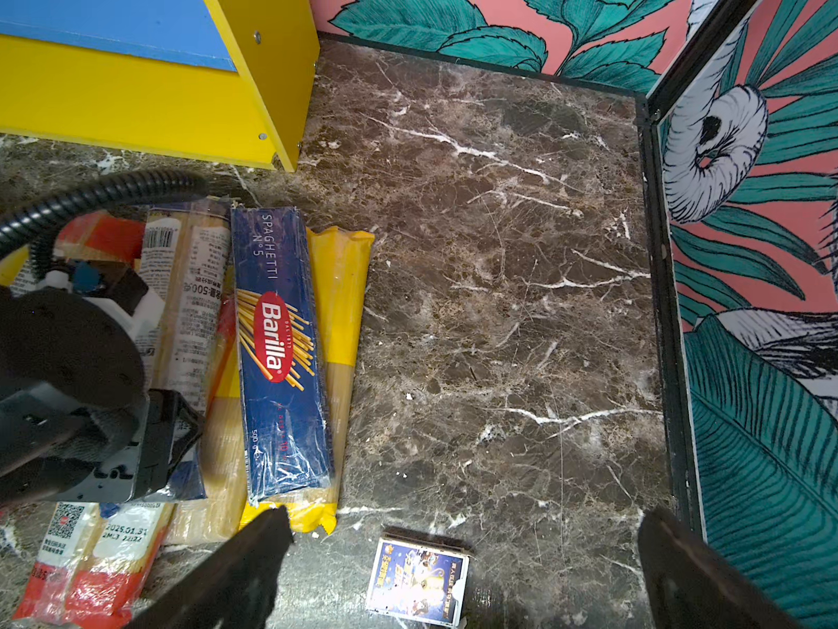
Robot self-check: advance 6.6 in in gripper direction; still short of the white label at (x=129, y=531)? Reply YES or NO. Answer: NO.
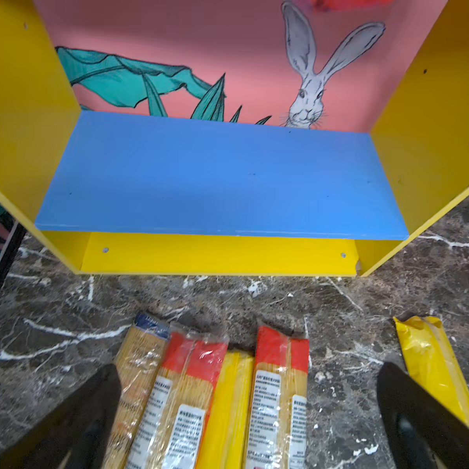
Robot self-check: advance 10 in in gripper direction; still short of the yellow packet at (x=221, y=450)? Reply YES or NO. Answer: NO.
